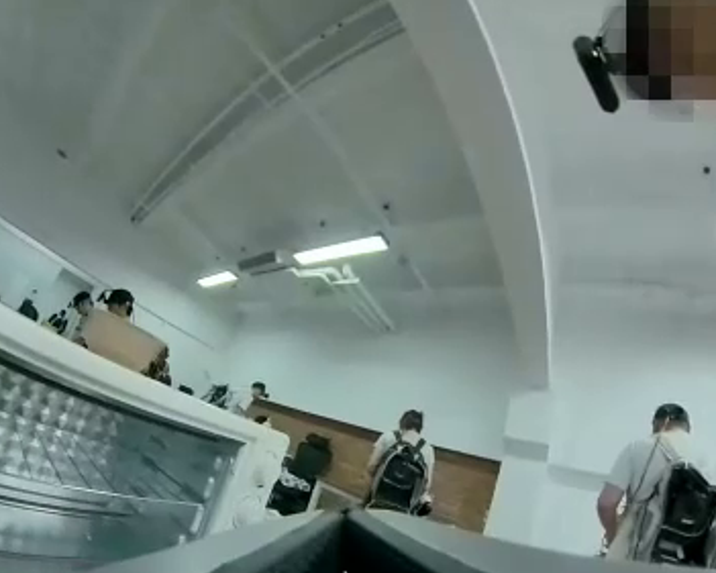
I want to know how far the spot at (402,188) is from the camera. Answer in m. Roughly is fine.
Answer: Estimated at 3.04 meters.
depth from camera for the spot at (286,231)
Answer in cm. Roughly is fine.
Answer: Close to 422 centimeters.
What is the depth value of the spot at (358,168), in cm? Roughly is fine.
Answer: Estimated at 304 centimeters.
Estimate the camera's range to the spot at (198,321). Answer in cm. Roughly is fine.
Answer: Depth: 563 centimeters.
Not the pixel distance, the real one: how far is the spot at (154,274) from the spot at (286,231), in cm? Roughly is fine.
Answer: ~295 centimeters
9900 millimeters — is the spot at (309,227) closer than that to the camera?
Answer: Yes
